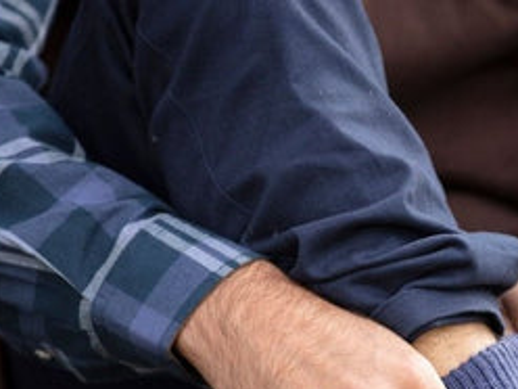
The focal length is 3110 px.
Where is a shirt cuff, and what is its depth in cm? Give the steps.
Position in the image: (155, 291)
Edges: (103, 354), (203, 231)
Size in pixels = √((203 - 103)² + (354 - 231)²) = 159 px
Physical size ≈ 9.2 cm
Distance from the camera = focal length · physical size / size in pixels = 3110 · 9.2 / 159 = 179.9 cm
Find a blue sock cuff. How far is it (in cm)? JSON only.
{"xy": [496, 387], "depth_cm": 175.6}
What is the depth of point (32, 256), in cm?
185.0
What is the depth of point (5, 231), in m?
1.85
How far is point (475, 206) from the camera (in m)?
2.19
